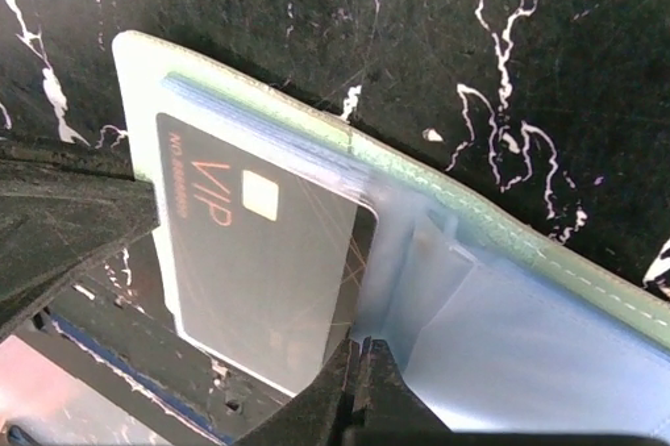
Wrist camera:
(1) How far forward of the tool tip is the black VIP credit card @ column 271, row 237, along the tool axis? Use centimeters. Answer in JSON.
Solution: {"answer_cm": 1.6}
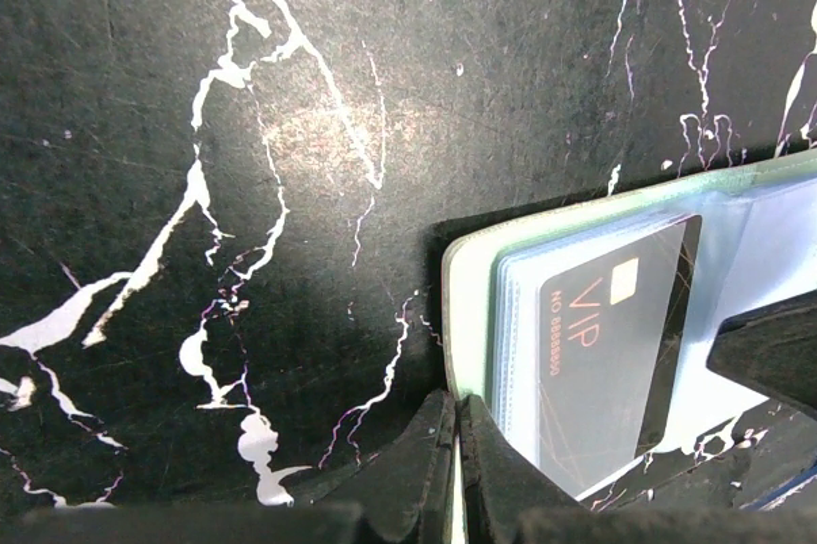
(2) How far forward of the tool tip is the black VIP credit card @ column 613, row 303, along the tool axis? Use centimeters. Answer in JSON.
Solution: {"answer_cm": 1.9}
